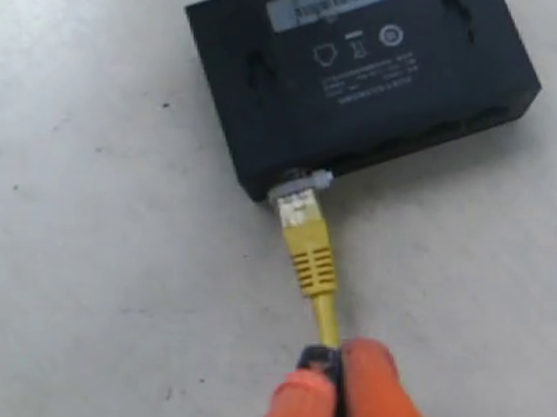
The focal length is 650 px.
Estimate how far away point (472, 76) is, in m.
0.166
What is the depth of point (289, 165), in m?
0.163
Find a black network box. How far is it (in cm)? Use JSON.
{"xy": [383, 54], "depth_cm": 16.7}
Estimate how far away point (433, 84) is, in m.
0.166
